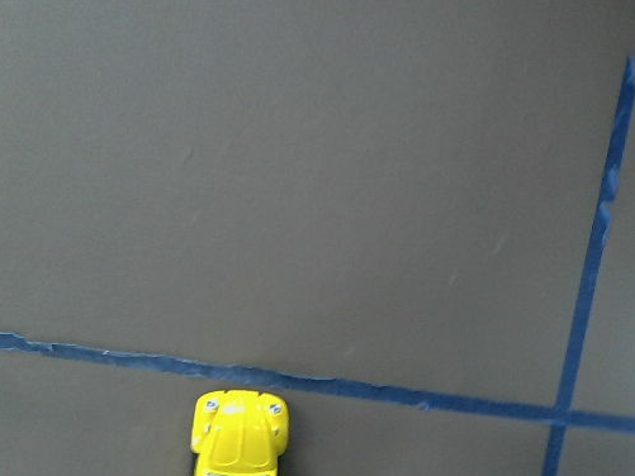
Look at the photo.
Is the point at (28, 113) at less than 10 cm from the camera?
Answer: no
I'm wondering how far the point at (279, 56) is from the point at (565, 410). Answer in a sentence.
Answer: The estimated distance from the point at (279, 56) to the point at (565, 410) is 264 mm.
